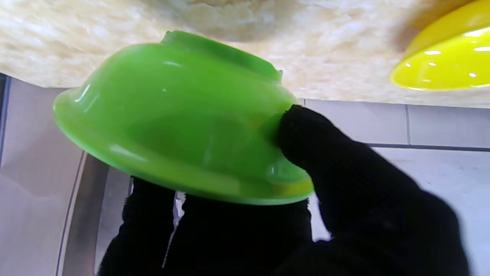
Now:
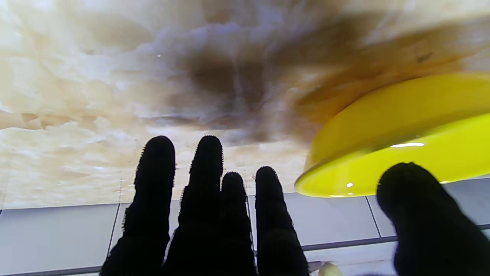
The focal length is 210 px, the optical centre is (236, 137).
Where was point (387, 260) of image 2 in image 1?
[408, 161]
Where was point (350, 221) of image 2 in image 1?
[386, 129]
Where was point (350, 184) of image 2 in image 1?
[425, 80]
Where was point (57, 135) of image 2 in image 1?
[225, 13]
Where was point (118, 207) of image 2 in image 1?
hidden
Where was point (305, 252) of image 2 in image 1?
hidden
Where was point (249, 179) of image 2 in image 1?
[320, 78]
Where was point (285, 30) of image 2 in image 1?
out of view
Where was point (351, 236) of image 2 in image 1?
[384, 139]
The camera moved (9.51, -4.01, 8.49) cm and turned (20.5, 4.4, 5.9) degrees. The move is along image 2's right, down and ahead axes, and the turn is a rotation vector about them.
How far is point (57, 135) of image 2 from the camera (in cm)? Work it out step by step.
Match in image 1: (225, 13)
Lens distortion: small
With the camera's turn undone = (225, 13) rotated by (-20.5, -4.4, -5.9) degrees = (203, 101)
Shift in x = 203 - 57 = 146 px
Pixels from centre = 203 - 236 = -33 px
Depth = (focal length * move right - pixels from centre * move ahead) / shift = (210 * 9.51 - (-33) * 8.49) / 146 = (1997.1 - (-280.17)) / 146 = 2277.27 / 146 = 15.6 cm
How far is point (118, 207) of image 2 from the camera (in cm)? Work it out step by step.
Match in image 1: hidden, so can't triangulate
Depth by eye ~ 36.9 cm
